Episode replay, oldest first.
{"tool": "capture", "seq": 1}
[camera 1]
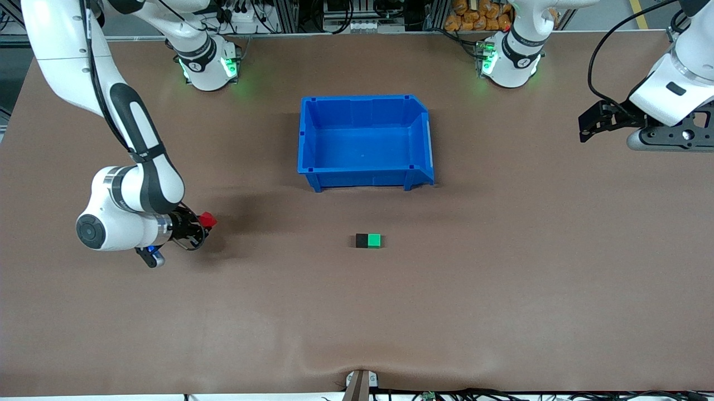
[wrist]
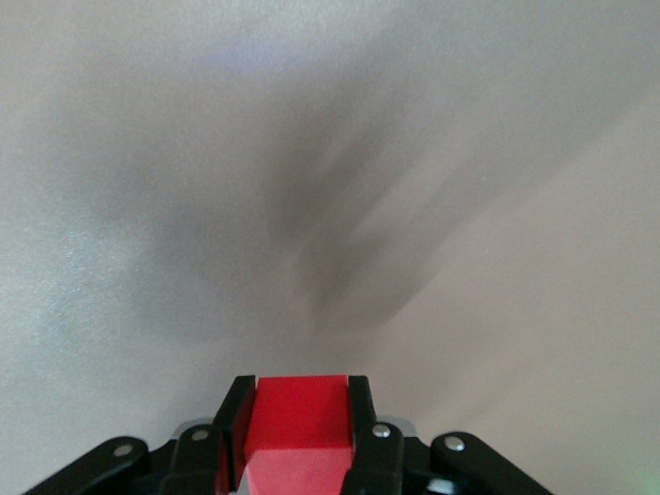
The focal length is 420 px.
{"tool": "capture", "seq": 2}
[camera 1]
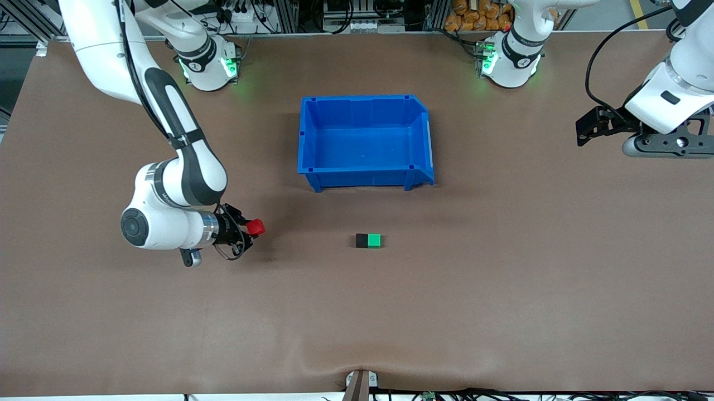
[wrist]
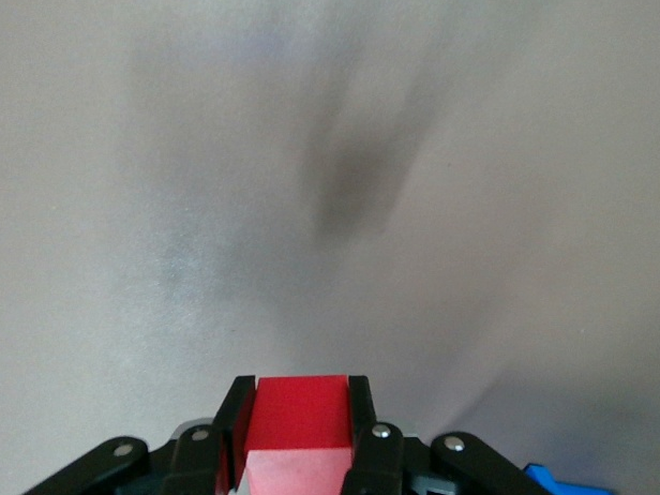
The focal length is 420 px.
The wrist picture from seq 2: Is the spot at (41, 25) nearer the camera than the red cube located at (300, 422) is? no
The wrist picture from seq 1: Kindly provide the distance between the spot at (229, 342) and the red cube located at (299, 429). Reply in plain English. Around 7.8 cm, point to point.
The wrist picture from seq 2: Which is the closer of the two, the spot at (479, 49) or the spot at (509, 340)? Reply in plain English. It looks like the spot at (479, 49) is nearer.
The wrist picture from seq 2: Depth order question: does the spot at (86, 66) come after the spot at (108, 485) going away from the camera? yes
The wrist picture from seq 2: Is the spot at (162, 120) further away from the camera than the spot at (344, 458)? yes
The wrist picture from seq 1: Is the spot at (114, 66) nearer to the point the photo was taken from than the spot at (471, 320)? yes
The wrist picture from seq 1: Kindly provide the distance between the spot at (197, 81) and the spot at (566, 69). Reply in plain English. Approximately 14.5 cm.
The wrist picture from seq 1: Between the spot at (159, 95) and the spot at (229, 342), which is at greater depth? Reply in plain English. Farther: the spot at (229, 342)
